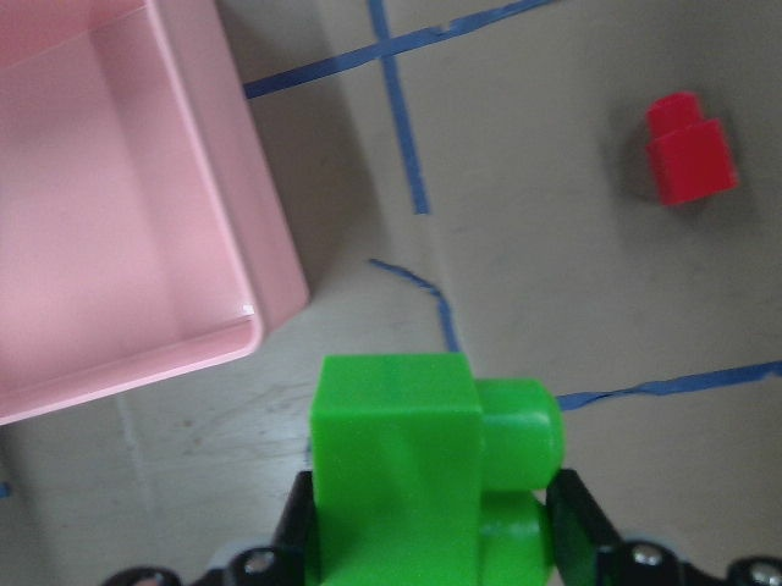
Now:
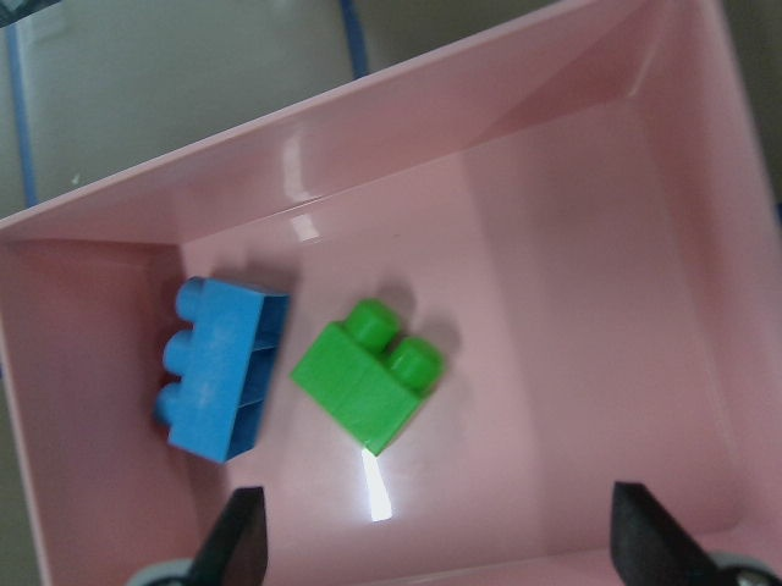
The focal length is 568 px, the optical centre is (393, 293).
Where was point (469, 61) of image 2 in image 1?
out of view
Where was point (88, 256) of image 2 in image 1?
out of view
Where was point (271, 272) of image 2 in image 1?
out of view
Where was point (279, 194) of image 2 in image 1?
out of view
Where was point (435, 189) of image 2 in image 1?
[77, 63]
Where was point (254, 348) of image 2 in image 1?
out of view
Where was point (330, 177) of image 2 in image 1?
out of view
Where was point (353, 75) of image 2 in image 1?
out of view
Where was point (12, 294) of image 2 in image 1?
out of view
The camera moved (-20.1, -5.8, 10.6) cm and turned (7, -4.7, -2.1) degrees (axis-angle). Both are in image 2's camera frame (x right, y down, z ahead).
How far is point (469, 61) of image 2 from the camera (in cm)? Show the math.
In image 1: out of view, so can't triangulate
Depth by eye ≈ 21.8 cm
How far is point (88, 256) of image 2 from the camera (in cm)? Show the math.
In image 1: out of view, so can't triangulate
Depth by eye ≈ 32.0 cm
